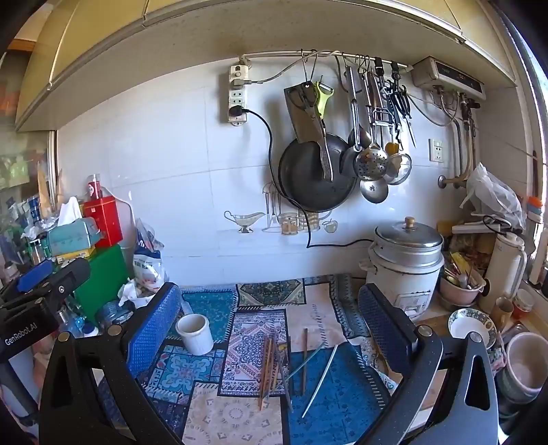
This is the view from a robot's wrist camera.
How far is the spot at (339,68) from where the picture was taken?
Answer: 51.4 centimetres
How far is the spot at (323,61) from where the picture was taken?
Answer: 51.8 centimetres
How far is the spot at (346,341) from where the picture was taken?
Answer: 49.3 centimetres
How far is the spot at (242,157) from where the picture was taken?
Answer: 63.1 centimetres
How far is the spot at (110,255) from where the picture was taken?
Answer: 61.9 centimetres
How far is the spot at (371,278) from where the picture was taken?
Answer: 57.4 centimetres
